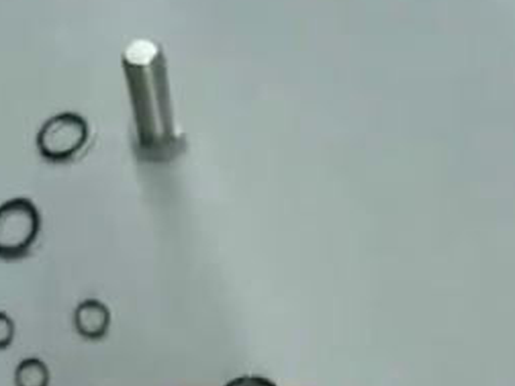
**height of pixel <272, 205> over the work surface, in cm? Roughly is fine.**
Its height is 0 cm.

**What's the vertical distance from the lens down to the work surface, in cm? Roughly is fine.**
It's 20 cm up.

